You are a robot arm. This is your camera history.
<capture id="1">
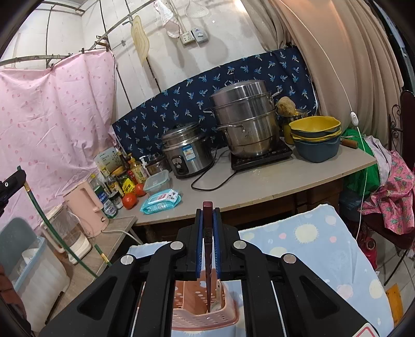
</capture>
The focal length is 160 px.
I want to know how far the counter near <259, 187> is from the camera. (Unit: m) ~0.559 m
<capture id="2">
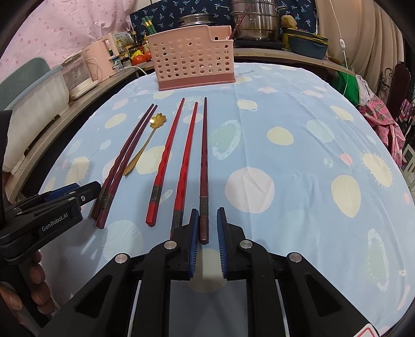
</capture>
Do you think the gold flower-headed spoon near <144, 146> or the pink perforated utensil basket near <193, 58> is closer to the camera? the gold flower-headed spoon
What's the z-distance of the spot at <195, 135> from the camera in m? ~0.201 m
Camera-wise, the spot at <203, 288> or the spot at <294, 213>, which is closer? the spot at <203, 288>
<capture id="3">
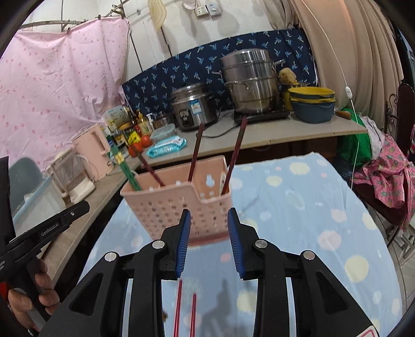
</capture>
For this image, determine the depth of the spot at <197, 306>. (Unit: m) ~0.189 m
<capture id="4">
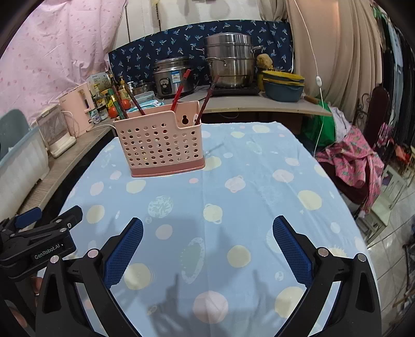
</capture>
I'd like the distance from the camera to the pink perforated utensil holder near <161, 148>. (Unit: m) ~0.326 m
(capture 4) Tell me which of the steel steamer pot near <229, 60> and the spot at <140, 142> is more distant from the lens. the steel steamer pot near <229, 60>
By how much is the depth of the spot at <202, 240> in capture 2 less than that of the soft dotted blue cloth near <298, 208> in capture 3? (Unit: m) 0.184 m
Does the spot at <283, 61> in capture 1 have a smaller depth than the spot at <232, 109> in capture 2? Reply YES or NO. NO
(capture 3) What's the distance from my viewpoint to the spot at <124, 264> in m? ~0.065 m
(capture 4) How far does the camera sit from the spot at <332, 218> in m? ~0.227 m
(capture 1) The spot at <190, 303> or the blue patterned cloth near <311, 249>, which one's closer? the spot at <190, 303>
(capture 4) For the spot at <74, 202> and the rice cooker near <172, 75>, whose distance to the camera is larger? the rice cooker near <172, 75>
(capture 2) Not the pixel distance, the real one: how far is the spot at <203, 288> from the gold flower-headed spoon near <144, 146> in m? ~0.183 m
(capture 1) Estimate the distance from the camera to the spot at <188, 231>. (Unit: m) ~0.090 m
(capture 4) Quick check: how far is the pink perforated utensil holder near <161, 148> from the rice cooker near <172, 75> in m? ~0.712 m
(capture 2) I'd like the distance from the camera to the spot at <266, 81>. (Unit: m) ~0.309 m
